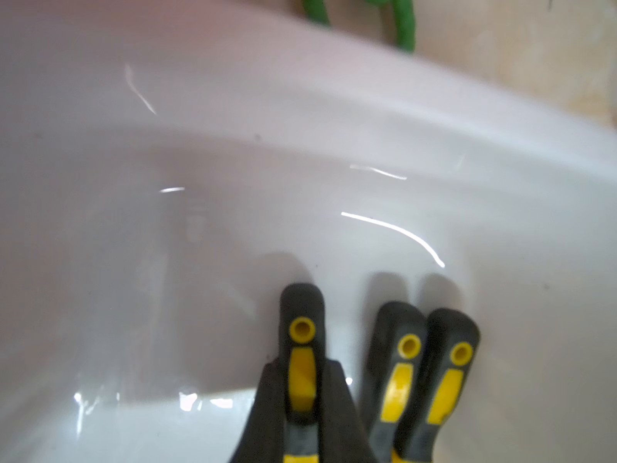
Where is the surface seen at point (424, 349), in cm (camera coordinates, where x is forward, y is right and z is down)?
(9.9, 4.3, 4.1)

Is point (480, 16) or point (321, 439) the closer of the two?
point (321, 439)

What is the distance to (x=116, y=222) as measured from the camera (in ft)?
0.264

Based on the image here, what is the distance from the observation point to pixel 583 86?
106 millimetres

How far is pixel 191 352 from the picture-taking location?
9.2cm

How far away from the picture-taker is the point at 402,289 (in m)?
0.104

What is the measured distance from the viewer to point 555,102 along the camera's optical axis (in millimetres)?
104

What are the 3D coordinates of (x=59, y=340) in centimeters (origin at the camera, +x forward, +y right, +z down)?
(8.3, -8.3, 3.4)

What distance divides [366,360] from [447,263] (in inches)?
1.90

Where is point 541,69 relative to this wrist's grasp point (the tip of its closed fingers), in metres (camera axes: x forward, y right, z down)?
(0.006, 0.093, -0.108)

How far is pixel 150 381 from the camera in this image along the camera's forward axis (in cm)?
9.0

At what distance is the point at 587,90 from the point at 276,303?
0.477 ft

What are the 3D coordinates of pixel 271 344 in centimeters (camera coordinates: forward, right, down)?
(9.7, -1.4, 3.9)

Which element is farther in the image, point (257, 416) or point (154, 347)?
point (154, 347)

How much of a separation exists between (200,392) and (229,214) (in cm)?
6.2

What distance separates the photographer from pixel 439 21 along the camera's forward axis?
0.092 meters

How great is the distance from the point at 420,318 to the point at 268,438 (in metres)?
0.061

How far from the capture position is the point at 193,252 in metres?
0.088

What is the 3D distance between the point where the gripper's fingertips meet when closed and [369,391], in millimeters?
28

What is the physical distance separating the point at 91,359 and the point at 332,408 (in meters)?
0.082

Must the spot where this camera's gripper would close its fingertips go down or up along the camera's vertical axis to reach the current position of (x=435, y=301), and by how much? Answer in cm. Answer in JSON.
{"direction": "up", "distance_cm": 2.3}

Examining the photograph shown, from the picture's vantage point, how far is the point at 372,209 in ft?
0.315

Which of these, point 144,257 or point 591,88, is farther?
point 591,88

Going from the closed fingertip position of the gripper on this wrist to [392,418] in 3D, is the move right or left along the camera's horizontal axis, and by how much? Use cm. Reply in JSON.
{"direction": "right", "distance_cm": 3.4}

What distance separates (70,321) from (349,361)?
99 mm
